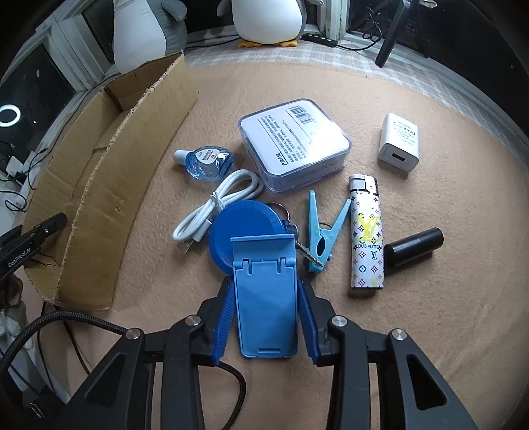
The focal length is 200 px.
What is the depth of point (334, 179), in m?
0.15
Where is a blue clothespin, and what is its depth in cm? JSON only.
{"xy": [320, 231], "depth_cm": 12.4}
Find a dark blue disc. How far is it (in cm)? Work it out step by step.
Pixel: (244, 221)
Edges: (210, 254), (272, 209)
Size in the image = √((272 − 210)² + (254 − 209)²) = 77 px
True size ≈ 4.8 cm
Distance from the camera = focal length × true size ÷ size in the image = 200 × 4.8 ÷ 77 = 12.5 cm
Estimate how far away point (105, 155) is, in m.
0.10
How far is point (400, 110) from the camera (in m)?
0.17
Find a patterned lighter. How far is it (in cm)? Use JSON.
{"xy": [367, 238], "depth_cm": 12.1}
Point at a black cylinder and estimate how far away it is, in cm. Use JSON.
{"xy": [413, 246], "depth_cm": 11.2}
